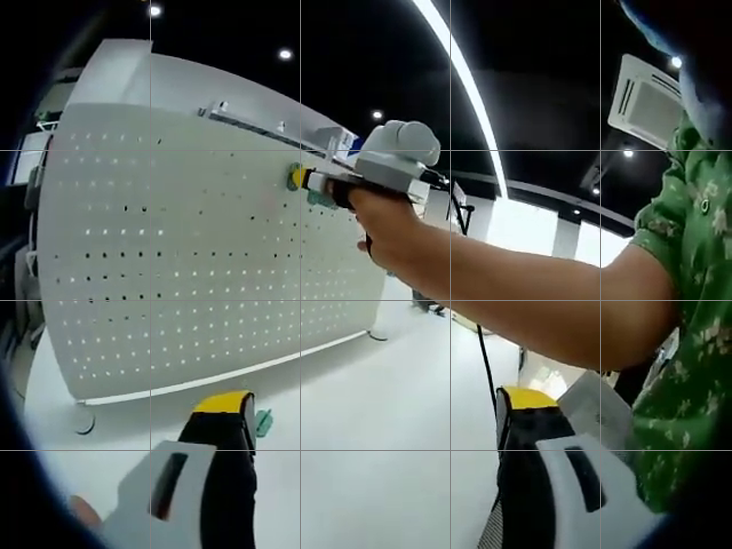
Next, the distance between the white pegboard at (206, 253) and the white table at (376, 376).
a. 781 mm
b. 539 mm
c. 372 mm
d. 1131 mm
c
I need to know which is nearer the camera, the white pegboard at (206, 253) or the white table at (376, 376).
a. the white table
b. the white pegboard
b
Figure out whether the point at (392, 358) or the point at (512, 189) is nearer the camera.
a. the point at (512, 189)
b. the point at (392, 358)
b
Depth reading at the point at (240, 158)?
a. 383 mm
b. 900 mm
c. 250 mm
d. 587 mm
c
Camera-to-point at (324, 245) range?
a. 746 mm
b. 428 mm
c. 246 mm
b
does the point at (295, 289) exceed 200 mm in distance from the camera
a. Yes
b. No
a
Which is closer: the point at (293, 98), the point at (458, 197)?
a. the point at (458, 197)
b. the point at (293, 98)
a
